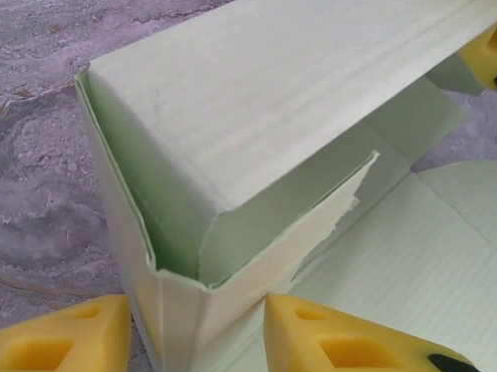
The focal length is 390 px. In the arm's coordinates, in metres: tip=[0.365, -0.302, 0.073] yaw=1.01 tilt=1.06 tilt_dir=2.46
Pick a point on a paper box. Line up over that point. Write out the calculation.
Paper box: at (251, 128)
Where the gripper would land: (165, 355)
Offset right in the picture ≈ -0.002 m
Offset up in the picture ≈ 0.015 m
Picture right, in the arm's axes = (cos(yaw), sin(yaw)) = (cos(1.01), sin(1.01)) = (0.532, 0.847)
Picture up, in the arm's axes = (-sin(yaw), cos(yaw)) = (-0.847, 0.532)
Move = offset right × picture right + offset up × picture up = -0.002 × (0.532, 0.847) + 0.015 × (-0.847, 0.532) = (-0.014, 0.006) m
New position = tip + move = (0.365, -0.302) + (-0.014, 0.006) = (0.351, -0.296) m
Distance to move = √((-0.014)² + 0.006²) = 0.015 m
Lined up before the move (within 0.02 m)? 0.015 < 0.02, so yes
